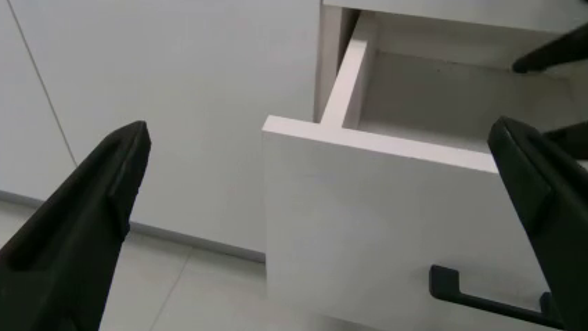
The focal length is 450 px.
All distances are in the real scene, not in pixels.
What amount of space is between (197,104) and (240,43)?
0.102m

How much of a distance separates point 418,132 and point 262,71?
0.692 feet

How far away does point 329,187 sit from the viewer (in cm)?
29.5

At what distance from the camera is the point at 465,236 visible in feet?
0.961

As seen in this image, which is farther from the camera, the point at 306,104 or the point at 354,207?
the point at 306,104

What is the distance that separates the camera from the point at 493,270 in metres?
0.309

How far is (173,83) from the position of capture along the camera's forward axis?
52.4 cm

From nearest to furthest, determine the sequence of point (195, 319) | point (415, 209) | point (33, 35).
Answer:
point (415, 209) → point (33, 35) → point (195, 319)

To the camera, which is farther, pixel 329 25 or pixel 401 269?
pixel 329 25

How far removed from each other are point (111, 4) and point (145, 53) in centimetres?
6.0

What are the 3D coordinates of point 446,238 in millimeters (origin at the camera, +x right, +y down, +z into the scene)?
(101, 49, 299)

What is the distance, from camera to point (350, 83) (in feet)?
1.319

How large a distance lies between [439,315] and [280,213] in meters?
0.155

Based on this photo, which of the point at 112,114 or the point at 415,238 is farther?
the point at 112,114

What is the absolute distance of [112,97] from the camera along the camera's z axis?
1.833 feet

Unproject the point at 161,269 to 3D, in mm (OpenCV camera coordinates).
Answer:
(-222, 173, 752)

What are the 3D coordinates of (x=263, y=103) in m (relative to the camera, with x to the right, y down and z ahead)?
(-0.035, -0.071, 0.513)

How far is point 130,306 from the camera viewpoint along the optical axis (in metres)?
0.712

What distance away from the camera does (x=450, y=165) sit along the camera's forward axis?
260 mm

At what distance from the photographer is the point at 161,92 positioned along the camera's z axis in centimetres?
53.6

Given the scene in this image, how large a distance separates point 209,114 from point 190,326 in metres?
0.353

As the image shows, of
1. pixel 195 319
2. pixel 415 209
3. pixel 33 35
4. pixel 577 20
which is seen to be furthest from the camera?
pixel 195 319

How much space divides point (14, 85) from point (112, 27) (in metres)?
0.195
